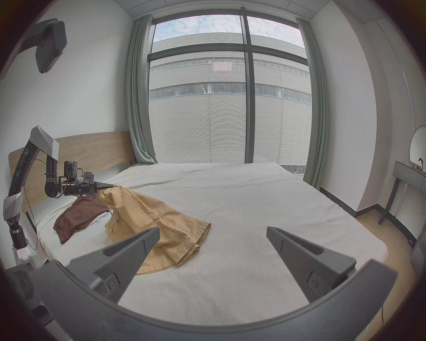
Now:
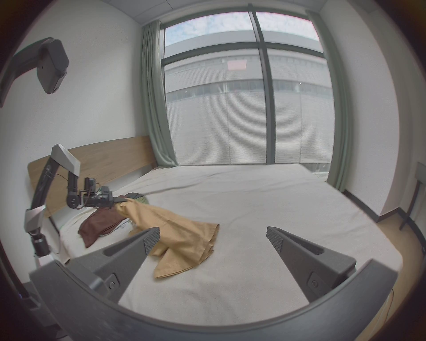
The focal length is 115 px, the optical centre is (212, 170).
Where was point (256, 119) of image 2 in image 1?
[237, 121]
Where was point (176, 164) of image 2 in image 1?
[155, 162]
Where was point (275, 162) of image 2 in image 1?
[253, 162]
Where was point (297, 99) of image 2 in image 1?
[277, 103]
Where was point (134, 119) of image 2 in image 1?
[116, 114]
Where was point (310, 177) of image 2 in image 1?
[287, 175]
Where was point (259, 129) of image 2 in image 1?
[240, 131]
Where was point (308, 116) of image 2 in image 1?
[286, 120]
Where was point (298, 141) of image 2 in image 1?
[276, 143]
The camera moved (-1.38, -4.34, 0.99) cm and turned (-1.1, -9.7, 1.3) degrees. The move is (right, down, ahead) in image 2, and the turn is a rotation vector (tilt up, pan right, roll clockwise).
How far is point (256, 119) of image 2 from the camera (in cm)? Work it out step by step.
Match in image 1: (237, 121)
Lens distortion: too large to triangulate
Depth by eye: about 133.7 cm
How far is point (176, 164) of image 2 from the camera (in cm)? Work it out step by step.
Match in image 1: (155, 162)
Lens distortion: too large to triangulate
Depth by eye: about 158.5 cm
